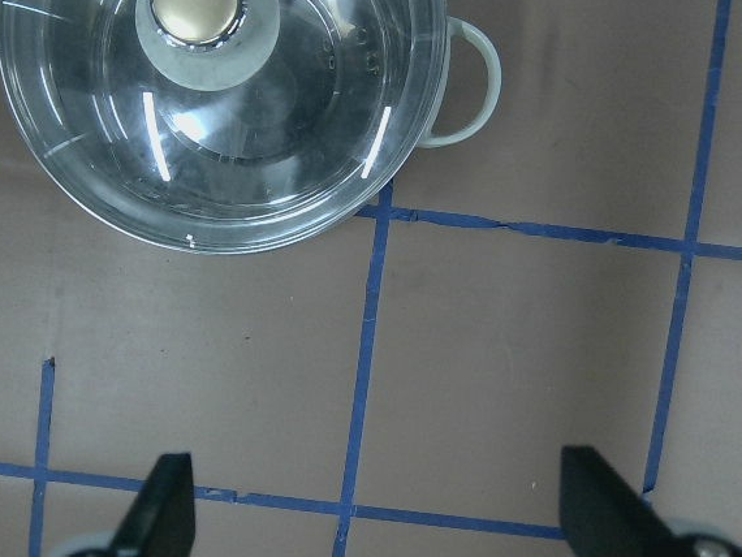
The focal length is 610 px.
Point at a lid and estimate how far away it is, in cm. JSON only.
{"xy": [176, 111], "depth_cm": 41.2}
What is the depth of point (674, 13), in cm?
45.5
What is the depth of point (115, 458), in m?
0.48
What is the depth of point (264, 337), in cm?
47.3
